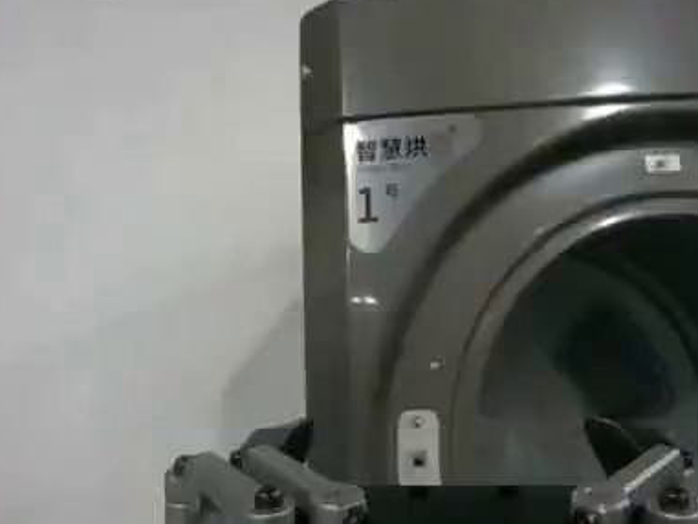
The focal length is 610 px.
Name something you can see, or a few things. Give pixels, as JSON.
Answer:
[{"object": "dryer", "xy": [636, 231]}]

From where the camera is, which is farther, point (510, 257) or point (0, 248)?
point (0, 248)

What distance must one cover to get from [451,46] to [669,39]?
0.08 m

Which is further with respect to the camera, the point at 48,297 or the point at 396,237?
the point at 48,297

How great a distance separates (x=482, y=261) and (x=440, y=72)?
0.223ft

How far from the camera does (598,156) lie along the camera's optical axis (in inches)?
7.97

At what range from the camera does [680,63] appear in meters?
0.20

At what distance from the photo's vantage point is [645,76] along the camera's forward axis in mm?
196

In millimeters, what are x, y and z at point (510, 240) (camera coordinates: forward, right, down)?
(201, 55, -7)

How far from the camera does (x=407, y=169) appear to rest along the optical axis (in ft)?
0.67

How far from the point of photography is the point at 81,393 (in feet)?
1.13

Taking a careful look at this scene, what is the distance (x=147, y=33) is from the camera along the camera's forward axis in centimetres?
39.3

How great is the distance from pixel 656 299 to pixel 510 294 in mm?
84

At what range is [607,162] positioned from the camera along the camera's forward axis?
0.20 metres

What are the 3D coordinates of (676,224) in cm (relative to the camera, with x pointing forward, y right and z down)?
(20.2, 11.6, -1.3)

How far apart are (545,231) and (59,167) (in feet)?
0.98

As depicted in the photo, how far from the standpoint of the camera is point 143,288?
0.35 meters
